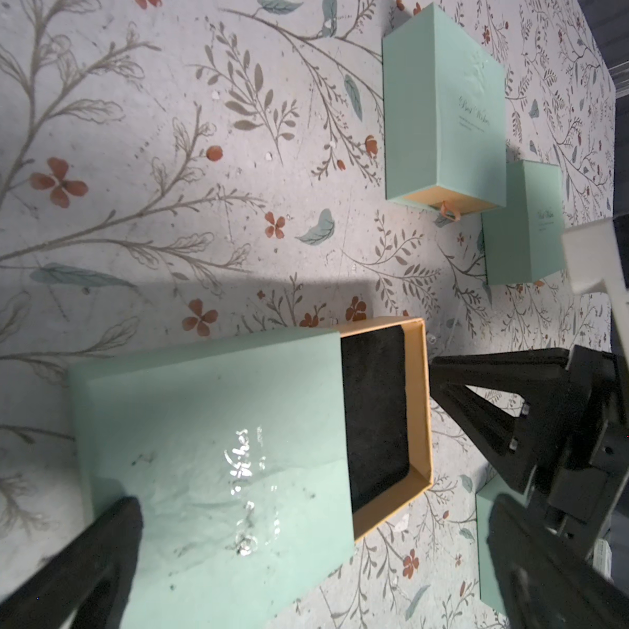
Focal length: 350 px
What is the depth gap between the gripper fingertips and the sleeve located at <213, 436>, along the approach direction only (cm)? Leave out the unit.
1.3
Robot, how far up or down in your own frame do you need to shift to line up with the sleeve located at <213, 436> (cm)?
1.3 up
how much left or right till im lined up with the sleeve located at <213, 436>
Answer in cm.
2.8 to the left
